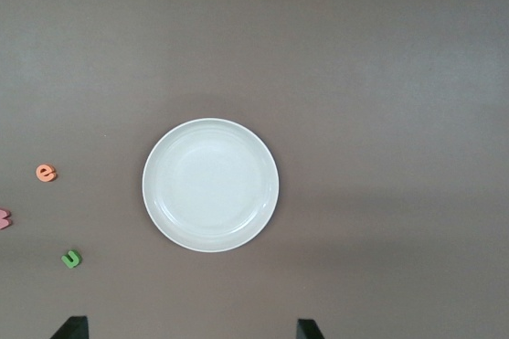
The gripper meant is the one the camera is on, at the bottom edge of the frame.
- Going 21 cm along the direction the fingers point: short of the beige plate at 210,185 still?
- Yep
- Which way is the beige plate at 210,185 from the fingertips, left or right, and how far?
- 0.2 cm to the right
- From the camera's perspective on the wrist, up or down to point at the beige plate at 210,185?
- Up
